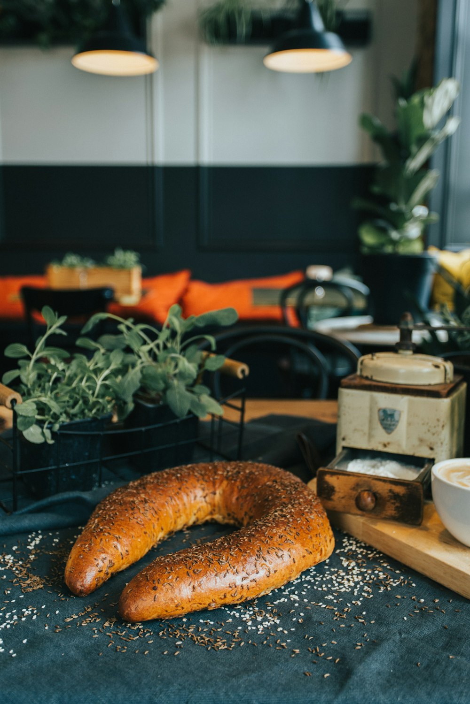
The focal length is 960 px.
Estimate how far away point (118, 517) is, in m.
1.24
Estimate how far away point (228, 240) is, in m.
3.87
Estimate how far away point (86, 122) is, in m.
3.80
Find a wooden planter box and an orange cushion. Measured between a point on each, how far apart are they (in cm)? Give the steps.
Wooden planter box: at (98, 279), depth ≈ 322.7 cm
Orange cushion: at (237, 296), depth ≈ 322.5 cm
Offset across the image ≈ 47.1 cm
Depth offset = 322.7 - 322.5 = 0.2 cm
Total distance = √(offset across the image² + depth offset²) = √(47.1² + 0.2²) = 47.1 cm
